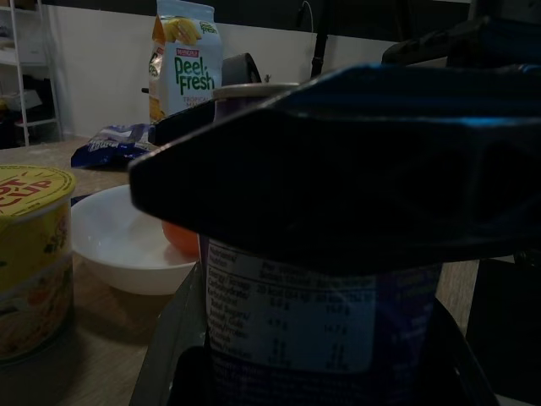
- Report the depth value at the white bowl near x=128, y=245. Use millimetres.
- 321 mm
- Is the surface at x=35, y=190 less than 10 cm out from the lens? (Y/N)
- N
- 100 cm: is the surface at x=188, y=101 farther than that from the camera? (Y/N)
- N
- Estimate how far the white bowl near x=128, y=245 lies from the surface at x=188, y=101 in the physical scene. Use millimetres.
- 194 mm
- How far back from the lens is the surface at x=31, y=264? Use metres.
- 0.20 m
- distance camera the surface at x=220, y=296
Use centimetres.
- 6 cm
